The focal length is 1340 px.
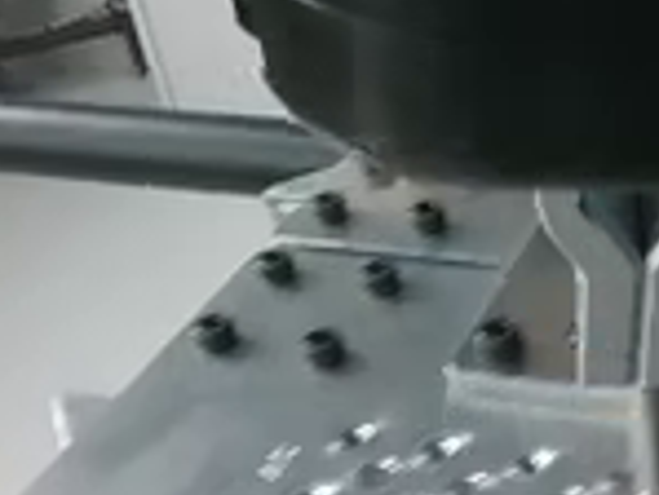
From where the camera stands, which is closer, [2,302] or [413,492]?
[413,492]

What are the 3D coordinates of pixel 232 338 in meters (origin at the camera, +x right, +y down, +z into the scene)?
(-0.023, 0.022, 0.326)

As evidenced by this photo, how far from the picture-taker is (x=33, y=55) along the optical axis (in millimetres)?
2289

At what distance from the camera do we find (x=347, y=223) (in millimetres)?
364

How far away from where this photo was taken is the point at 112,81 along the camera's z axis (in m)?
2.280

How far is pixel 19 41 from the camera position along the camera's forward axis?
227.5cm

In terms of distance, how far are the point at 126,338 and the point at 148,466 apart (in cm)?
137.7

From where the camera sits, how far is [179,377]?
0.318m

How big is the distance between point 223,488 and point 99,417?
4.3cm

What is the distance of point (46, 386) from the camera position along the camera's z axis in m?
1.602

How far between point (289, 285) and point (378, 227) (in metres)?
0.031

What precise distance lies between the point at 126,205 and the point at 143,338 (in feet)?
1.112

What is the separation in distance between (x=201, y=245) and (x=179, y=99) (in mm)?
297

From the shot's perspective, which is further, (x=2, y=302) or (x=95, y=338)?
(x=2, y=302)

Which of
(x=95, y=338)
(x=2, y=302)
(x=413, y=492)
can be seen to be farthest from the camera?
(x=2, y=302)

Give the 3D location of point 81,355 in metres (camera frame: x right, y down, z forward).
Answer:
(-0.287, 0.128, 1.641)

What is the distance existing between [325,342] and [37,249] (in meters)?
1.606

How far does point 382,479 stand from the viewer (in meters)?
0.273

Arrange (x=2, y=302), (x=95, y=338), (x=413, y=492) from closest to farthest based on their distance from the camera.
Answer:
(x=413, y=492), (x=95, y=338), (x=2, y=302)

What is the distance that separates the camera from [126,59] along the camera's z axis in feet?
7.495

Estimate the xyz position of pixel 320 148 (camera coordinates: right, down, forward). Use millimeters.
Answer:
(-3, -35, 478)

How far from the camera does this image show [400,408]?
291mm
